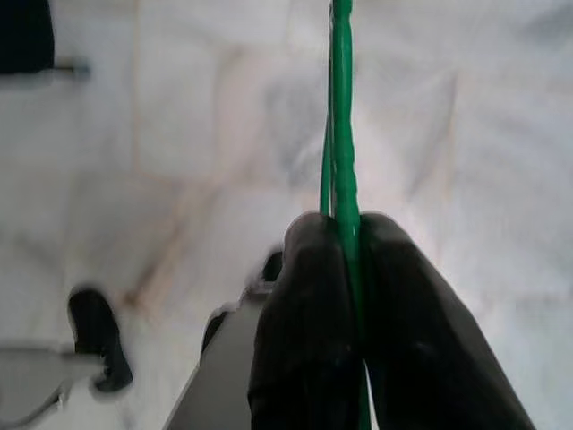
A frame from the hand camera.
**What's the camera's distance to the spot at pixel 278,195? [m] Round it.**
0.64 m

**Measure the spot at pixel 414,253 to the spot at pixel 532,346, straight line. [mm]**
726 mm

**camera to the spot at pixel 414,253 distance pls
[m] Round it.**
0.07 m

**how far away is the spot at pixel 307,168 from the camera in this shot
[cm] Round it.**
63 cm

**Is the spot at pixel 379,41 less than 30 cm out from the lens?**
No

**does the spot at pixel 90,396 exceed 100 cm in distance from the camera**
No

